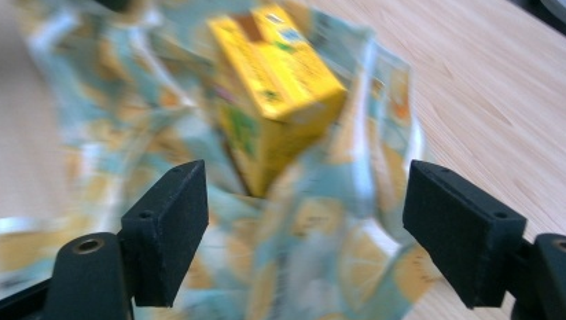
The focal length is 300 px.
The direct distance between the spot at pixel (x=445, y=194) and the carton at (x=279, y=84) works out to 3.1 inches.
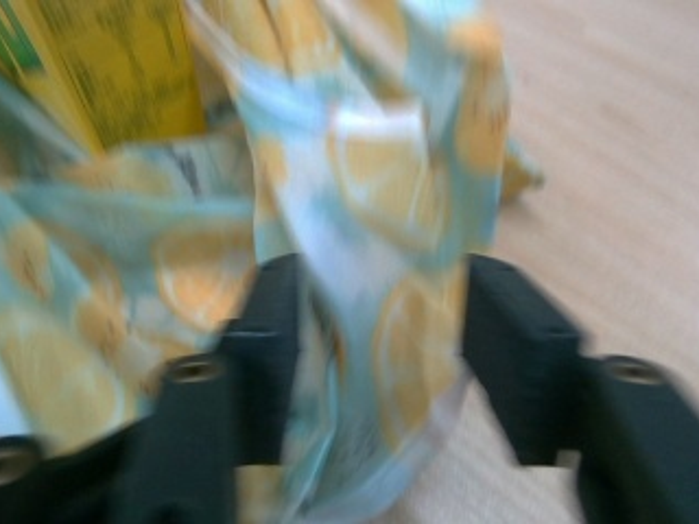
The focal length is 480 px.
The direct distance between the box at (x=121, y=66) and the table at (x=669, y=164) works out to 8.3 inches.
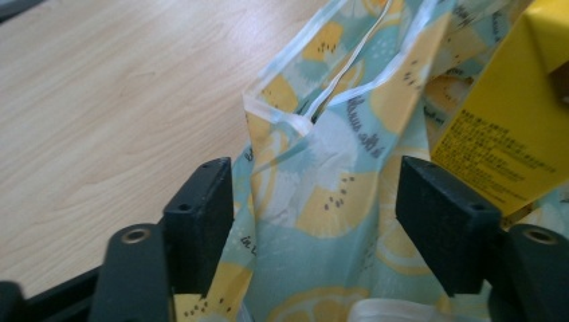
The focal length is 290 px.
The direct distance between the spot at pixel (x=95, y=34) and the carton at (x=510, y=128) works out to 12.6 inches.
